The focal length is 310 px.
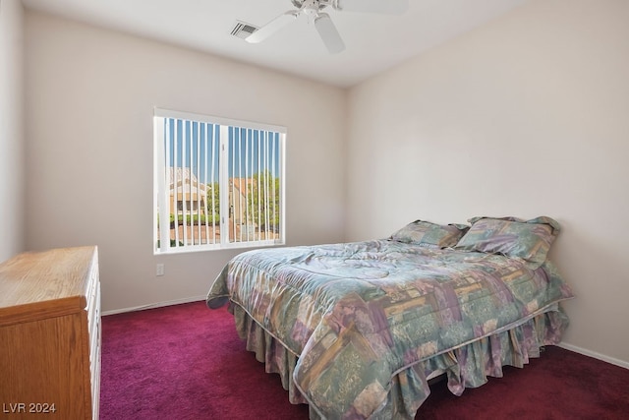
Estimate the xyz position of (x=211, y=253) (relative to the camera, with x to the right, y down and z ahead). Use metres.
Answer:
(-1.15, 0.49, 3.49)

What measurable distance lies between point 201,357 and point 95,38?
116 inches

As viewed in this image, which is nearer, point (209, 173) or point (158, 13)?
point (158, 13)

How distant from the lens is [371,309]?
137 cm

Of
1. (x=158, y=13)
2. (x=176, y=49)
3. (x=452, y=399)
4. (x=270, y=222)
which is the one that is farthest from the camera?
(x=270, y=222)

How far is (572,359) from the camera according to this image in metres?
2.16

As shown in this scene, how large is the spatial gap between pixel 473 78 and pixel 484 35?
0.36m

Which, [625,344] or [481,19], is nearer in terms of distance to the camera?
[625,344]

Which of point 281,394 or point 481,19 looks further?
point 481,19

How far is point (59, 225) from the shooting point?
2.74m

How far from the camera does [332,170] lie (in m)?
4.36

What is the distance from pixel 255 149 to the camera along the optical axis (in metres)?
3.79

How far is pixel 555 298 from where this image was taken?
219cm

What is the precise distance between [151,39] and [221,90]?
78 cm

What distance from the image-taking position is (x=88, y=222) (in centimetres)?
286

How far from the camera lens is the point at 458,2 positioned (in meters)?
2.48

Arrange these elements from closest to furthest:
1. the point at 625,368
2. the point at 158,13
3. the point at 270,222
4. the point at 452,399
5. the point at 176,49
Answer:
the point at 452,399, the point at 625,368, the point at 158,13, the point at 176,49, the point at 270,222

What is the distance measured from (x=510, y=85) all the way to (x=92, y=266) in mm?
3257

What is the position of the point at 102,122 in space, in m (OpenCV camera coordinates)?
(-1.98, -0.82, 2.90)

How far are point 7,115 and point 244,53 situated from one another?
211 cm

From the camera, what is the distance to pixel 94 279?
1.58 m

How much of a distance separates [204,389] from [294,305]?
0.77m

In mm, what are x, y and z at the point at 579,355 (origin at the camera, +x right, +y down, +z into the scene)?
(1893, 1039, 2219)
